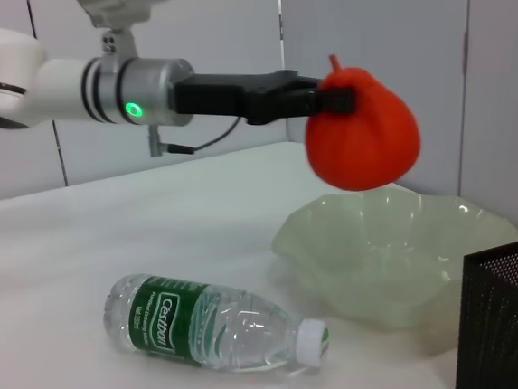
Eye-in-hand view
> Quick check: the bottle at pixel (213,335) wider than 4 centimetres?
Yes
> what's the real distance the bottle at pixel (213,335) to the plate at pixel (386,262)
It's about 23.1 centimetres.
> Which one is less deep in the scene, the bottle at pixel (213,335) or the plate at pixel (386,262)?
The bottle, it seems.
